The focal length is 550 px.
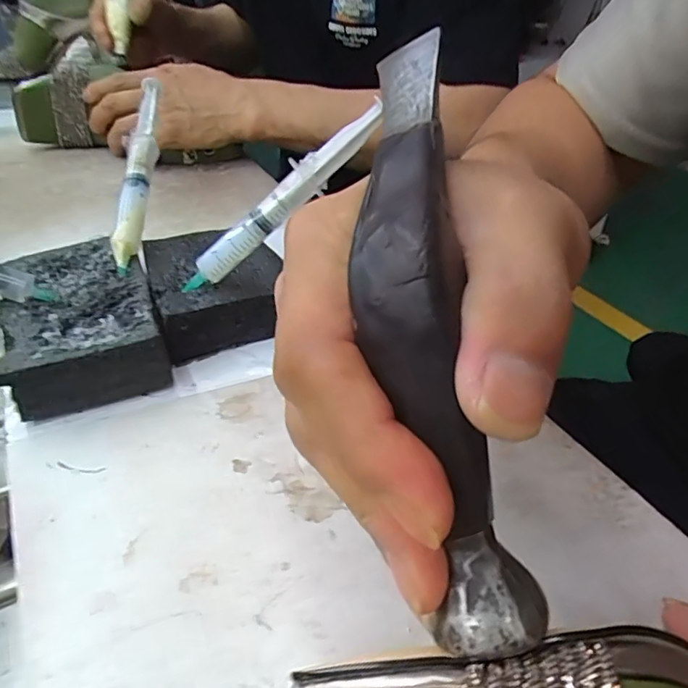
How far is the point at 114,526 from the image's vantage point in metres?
0.232

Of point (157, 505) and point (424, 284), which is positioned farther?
point (157, 505)

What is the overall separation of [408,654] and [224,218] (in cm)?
40.5

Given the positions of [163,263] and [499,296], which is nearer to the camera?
[499,296]

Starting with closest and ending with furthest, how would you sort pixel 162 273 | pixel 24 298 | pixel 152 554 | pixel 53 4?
pixel 152 554
pixel 24 298
pixel 162 273
pixel 53 4

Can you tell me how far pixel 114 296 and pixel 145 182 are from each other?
90mm

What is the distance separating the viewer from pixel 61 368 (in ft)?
0.866

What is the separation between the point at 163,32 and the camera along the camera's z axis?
0.665 meters

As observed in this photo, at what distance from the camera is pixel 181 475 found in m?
0.253

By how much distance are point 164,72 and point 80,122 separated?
112 mm

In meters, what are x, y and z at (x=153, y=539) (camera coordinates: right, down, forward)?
(-0.079, 0.081, 0.227)

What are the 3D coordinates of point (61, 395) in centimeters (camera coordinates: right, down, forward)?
(-14.0, 2.6, 27.2)

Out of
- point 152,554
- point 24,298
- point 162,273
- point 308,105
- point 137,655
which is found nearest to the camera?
point 137,655

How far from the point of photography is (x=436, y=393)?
0.122 metres

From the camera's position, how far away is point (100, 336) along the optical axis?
290 mm

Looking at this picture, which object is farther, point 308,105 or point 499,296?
point 308,105

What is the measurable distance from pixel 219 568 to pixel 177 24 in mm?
691

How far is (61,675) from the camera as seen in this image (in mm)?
186

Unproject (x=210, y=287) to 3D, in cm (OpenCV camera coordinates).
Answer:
(-7.8, -3.3, 31.8)

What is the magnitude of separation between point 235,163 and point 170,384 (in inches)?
13.93

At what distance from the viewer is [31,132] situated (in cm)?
57.9

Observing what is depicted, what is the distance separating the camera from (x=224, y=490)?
248 mm

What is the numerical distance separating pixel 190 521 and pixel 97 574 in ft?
0.130
